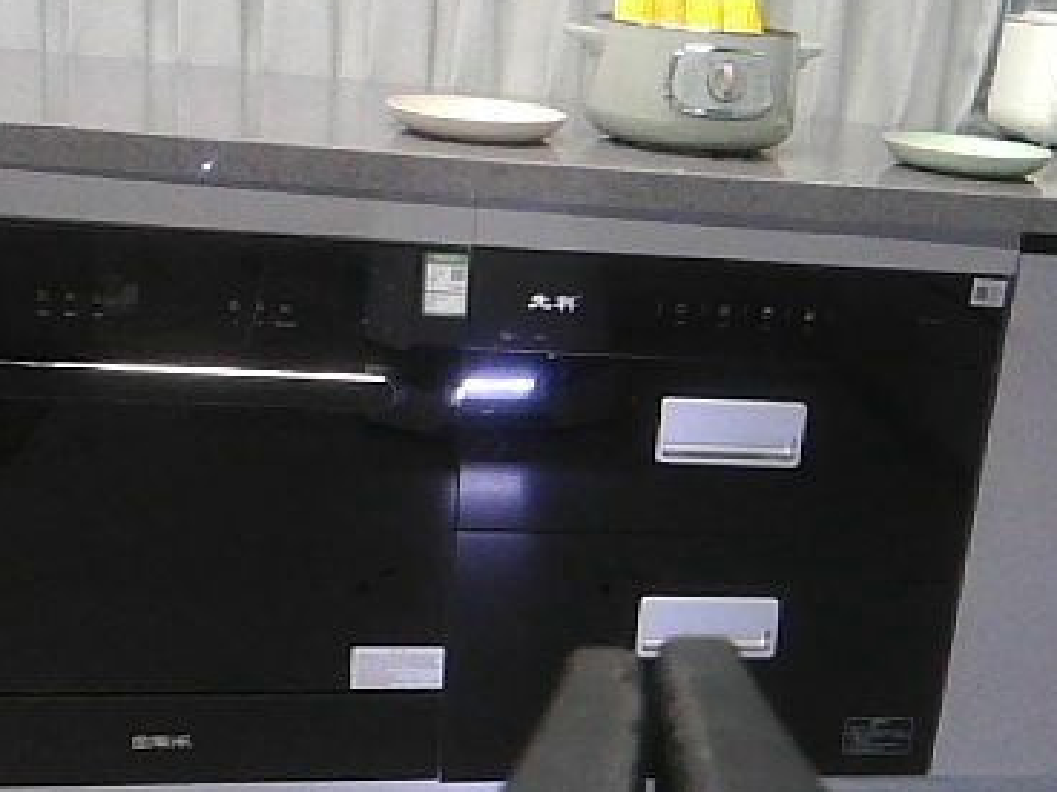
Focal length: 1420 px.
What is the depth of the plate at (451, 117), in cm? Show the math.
Physical size ≈ 18.3 cm
Edge pixels: (388, 111), (562, 128)
Size in the image = sqrt((562 - 388)^2 + (128 - 111)^2) = 175 px
Depth = focal length * physical size / size in the image = 1420 * 18.3 / 175 = 148.5 cm
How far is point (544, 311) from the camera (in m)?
1.46
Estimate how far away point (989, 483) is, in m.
1.61
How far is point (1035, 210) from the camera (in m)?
1.51
